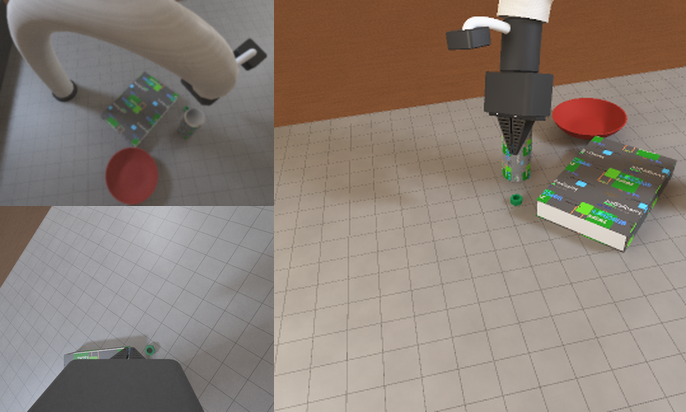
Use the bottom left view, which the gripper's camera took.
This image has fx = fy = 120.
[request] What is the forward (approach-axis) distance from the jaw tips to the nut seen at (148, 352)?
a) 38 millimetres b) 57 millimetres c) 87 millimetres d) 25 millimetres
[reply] c
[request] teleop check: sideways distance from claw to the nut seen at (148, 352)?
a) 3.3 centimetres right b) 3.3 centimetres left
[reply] a
